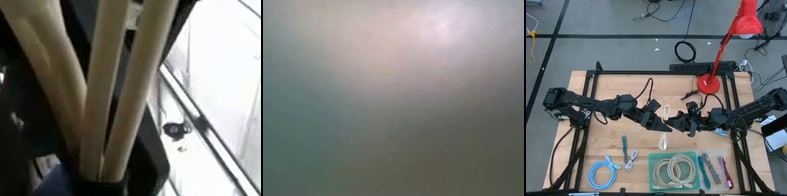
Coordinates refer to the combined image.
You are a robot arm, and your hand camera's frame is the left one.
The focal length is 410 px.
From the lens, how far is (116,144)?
0.242 feet

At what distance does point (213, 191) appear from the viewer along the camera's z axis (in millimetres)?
5041

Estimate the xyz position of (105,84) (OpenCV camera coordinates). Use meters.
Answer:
(-0.005, -0.002, 0.070)

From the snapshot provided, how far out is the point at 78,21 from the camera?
0.096 metres

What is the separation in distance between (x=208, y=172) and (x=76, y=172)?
5167 mm

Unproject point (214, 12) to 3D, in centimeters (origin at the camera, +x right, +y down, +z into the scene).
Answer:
(76.2, -81.4, 419.7)

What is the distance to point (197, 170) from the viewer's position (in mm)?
5298

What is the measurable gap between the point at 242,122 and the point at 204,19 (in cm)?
107.5

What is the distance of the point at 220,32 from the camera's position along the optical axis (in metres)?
4.186

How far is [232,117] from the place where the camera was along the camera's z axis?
439.4 cm

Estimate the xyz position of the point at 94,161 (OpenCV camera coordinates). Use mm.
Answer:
(-7, 11, 75)

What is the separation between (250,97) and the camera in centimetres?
404.0

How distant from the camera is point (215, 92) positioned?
4.552 metres

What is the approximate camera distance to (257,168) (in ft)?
14.208
